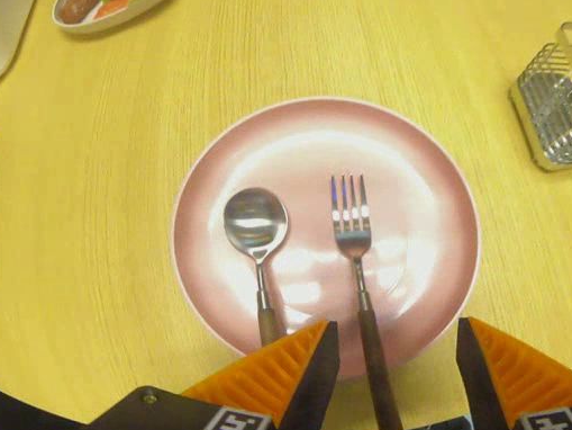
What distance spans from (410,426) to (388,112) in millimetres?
256

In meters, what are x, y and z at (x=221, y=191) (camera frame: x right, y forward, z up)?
(-0.045, 0.248, 0.017)

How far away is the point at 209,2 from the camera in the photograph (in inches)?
12.61

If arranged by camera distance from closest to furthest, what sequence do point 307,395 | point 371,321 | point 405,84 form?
point 307,395 < point 371,321 < point 405,84

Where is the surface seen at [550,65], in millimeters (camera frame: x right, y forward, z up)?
(212, 217, 143)

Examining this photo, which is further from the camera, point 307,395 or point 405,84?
point 405,84

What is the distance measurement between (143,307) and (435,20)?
39.4 cm

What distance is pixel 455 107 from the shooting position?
0.26 m

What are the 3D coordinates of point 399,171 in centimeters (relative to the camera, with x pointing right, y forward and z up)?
(7.8, 24.0, 3.4)

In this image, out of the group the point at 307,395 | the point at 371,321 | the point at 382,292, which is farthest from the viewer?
the point at 382,292

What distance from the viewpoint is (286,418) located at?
0.09m

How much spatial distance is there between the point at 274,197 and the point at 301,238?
0.04 metres

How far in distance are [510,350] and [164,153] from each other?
0.27 m

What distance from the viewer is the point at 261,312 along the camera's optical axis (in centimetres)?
22.0

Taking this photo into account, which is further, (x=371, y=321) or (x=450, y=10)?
(x=450, y=10)

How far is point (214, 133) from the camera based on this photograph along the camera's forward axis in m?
0.28

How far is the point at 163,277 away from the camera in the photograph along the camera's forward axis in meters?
0.25

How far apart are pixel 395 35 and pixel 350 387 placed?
0.34m

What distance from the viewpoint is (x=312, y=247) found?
238 mm

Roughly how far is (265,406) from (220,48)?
1.036 feet

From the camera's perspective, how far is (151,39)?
31.3 centimetres

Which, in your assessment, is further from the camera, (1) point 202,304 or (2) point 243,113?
(2) point 243,113

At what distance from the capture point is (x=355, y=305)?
0.23 m
